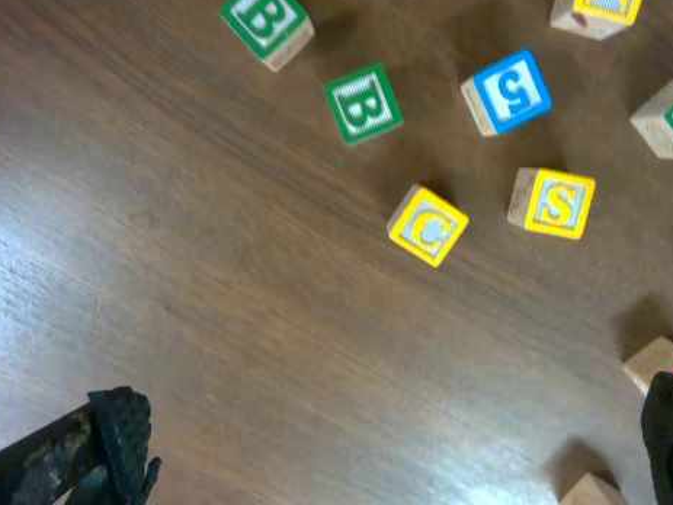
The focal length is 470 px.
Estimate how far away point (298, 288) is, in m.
0.271
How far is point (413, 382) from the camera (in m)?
0.283
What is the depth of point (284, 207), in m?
0.262
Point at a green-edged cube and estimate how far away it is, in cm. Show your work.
Position in the image: (359, 95)
Edges: (351, 75), (376, 134)
Span in the image = √((376 − 351)² + (134 − 75)²) = 64 px
Physical span ≈ 2.9 cm
Distance from the camera = focal length × physical span / span in the image = 470 × 2.9 / 64 = 21.3 cm
